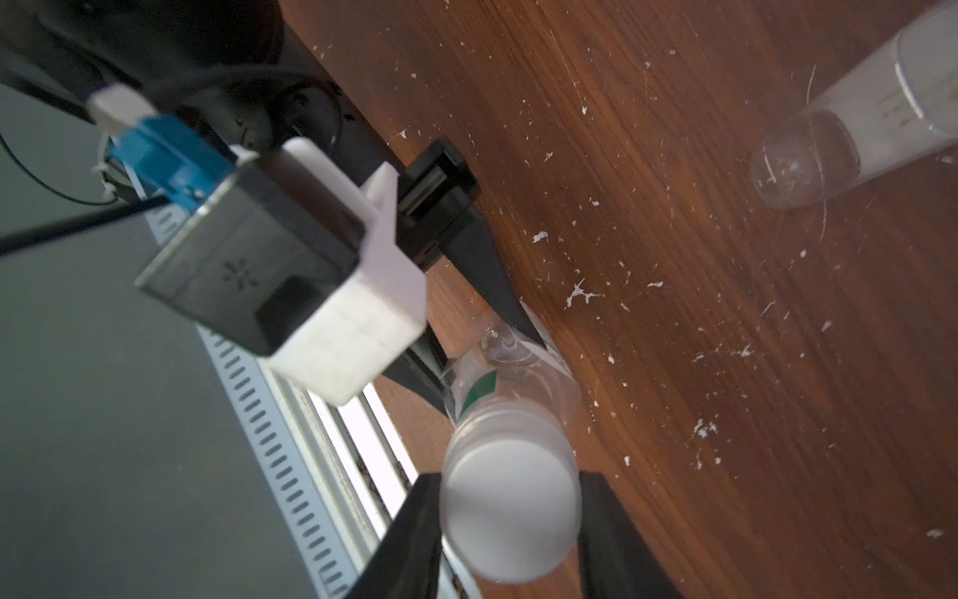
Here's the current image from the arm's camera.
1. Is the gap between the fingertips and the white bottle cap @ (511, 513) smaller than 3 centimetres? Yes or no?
Yes
